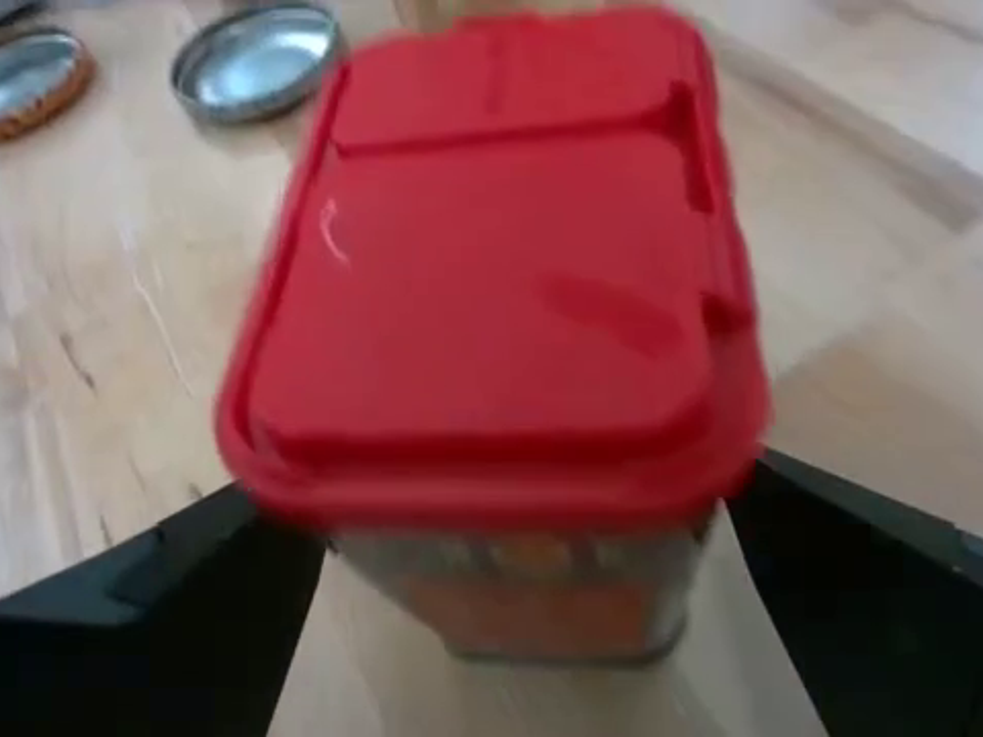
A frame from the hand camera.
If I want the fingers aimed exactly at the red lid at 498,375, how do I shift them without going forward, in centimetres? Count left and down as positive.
0.9, -3.6

